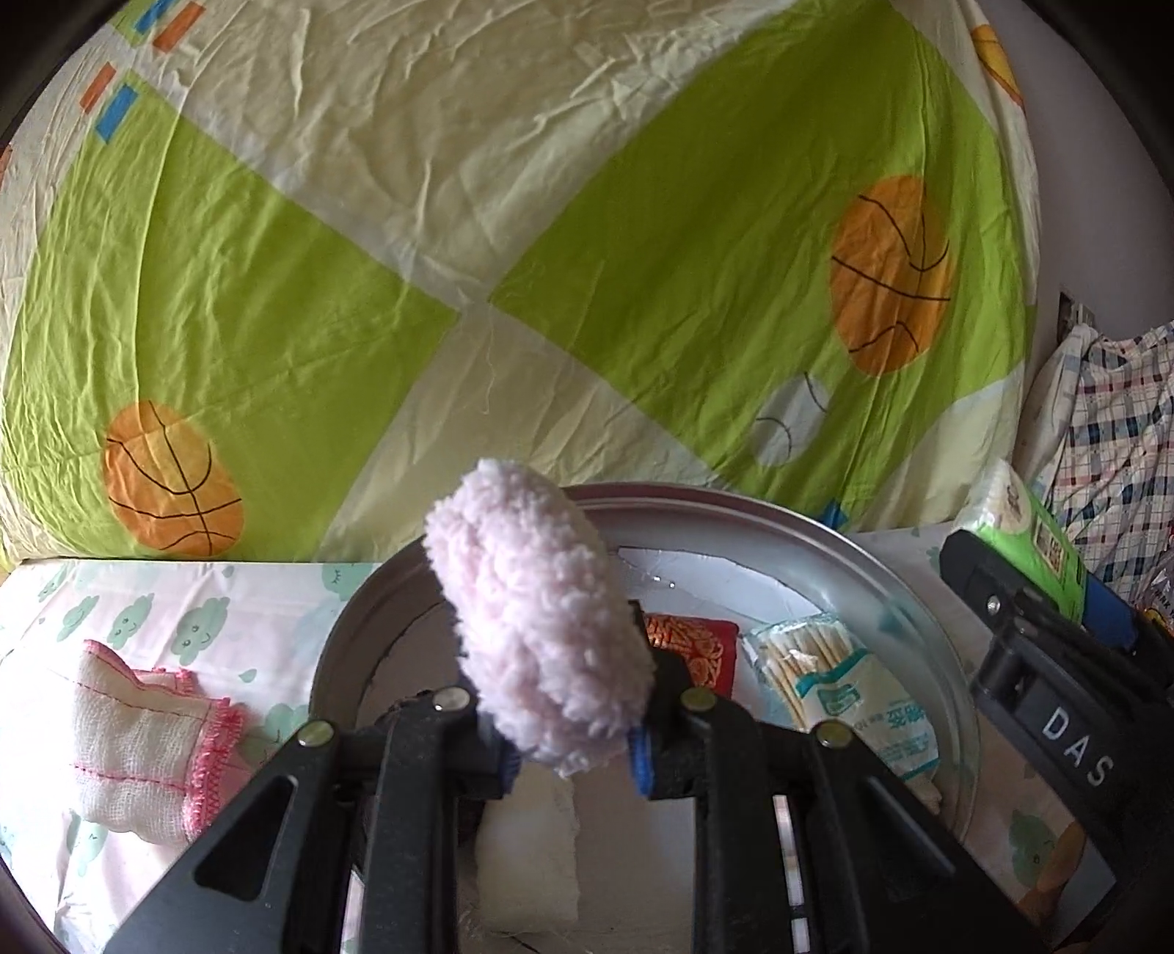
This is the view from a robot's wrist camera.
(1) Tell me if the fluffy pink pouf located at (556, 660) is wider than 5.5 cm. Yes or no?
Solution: No
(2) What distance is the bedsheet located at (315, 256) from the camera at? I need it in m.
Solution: Estimated at 0.178 m.
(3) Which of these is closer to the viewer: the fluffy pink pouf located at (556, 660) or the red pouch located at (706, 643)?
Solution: It looks like the fluffy pink pouf is nearer.
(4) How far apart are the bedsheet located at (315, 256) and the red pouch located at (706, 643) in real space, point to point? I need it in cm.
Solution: Around 27.3 cm.
